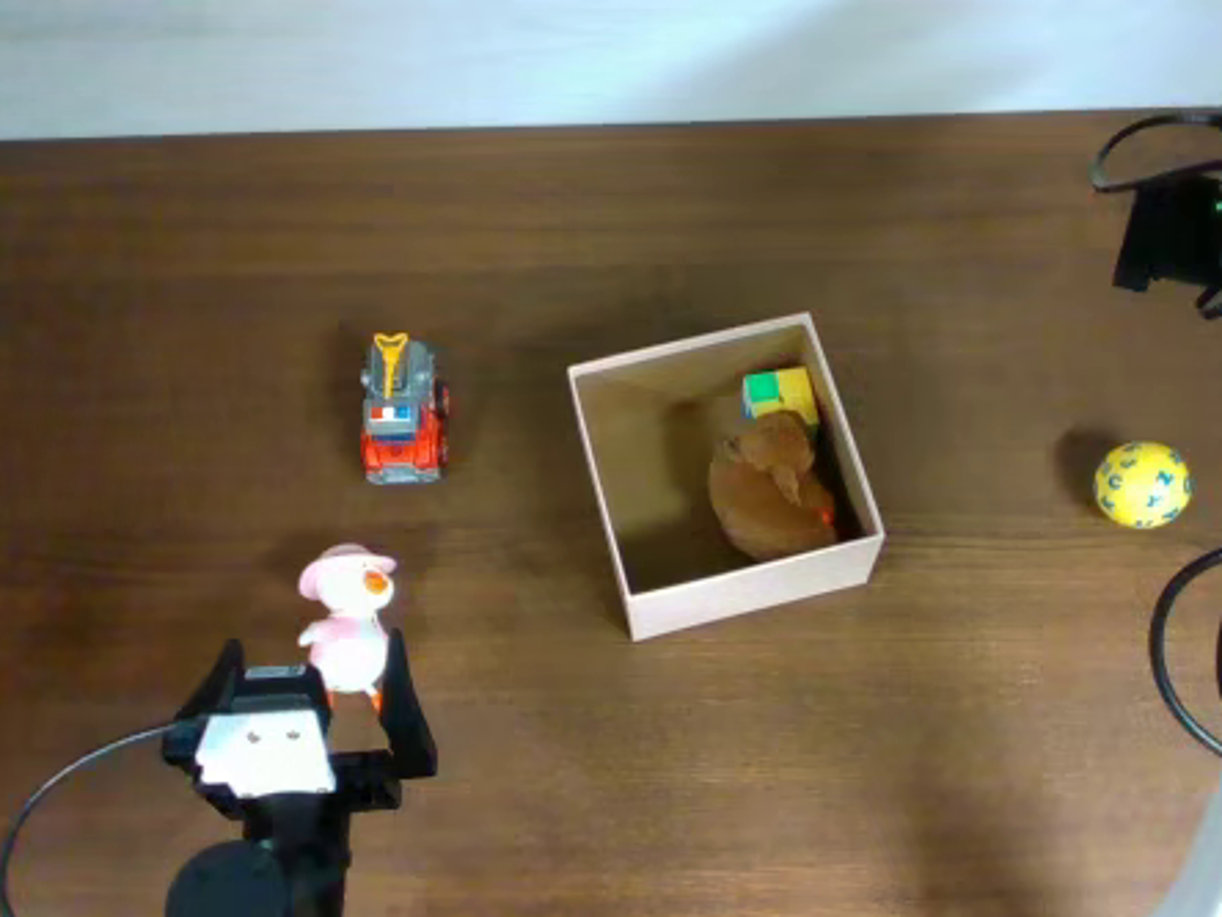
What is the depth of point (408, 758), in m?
0.734
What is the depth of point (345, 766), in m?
0.691
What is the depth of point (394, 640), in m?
0.755
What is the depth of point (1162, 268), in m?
0.744
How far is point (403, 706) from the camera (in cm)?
71.0
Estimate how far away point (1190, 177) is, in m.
0.750
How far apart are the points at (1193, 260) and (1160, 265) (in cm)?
1.9
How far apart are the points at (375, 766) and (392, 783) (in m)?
0.033
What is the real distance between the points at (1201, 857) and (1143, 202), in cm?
38.8
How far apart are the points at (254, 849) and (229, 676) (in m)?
0.186
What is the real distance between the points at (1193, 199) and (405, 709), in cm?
54.8
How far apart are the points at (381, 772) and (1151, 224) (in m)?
0.560
